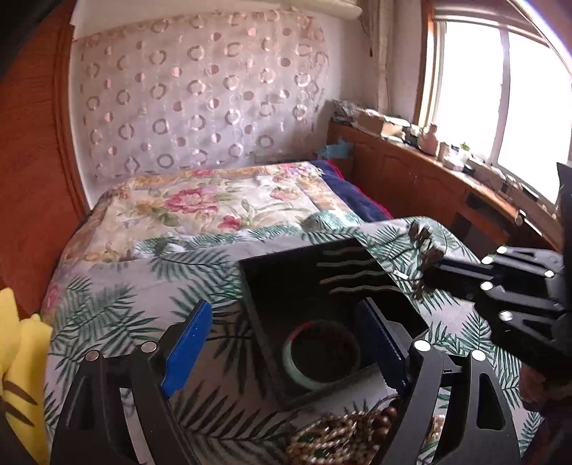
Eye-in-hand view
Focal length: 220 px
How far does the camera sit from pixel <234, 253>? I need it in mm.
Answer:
281 millimeters
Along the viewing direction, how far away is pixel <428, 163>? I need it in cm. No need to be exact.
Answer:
111 centimeters
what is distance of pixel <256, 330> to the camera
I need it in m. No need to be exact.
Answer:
0.14 meters
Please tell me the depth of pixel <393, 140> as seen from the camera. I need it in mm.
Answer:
1410 millimeters
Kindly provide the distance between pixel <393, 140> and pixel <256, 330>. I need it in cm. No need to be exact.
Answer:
175 centimeters
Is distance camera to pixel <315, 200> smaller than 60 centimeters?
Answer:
no
